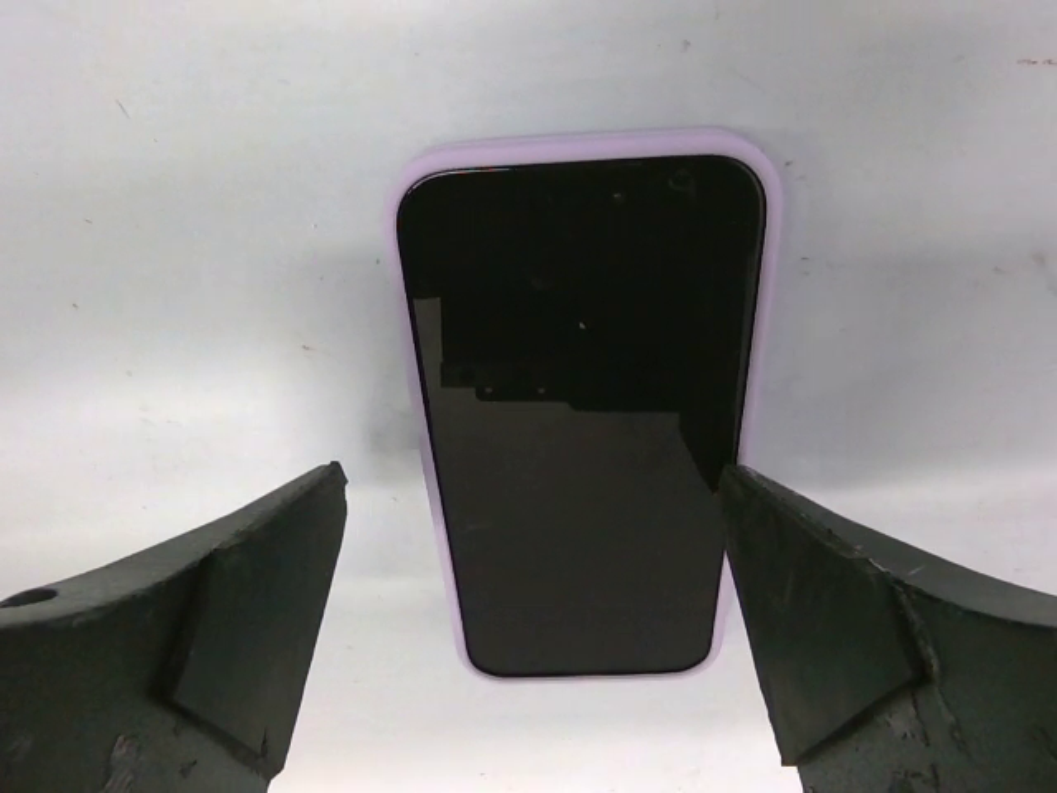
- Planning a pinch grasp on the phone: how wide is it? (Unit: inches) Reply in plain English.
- For the phone, the width is 2.8 inches.
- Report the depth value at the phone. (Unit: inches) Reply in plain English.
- The phone sits 5.8 inches from the camera.
